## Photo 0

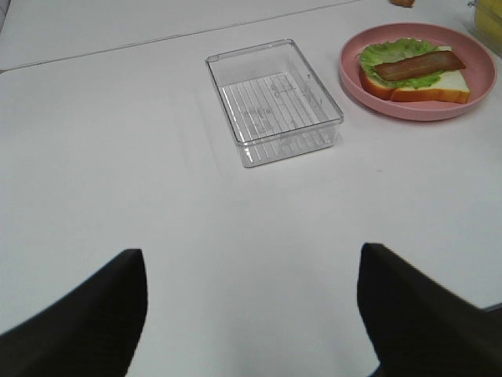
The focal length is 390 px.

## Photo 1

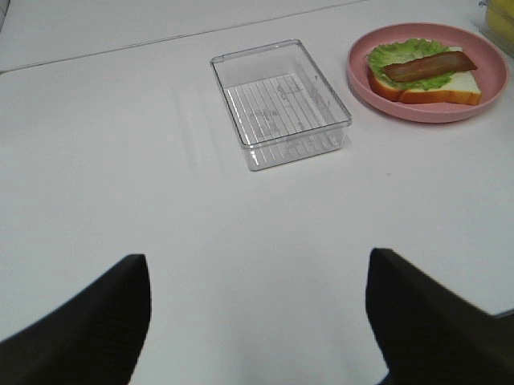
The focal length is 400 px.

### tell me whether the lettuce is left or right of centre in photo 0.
Right

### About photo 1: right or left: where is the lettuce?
Right

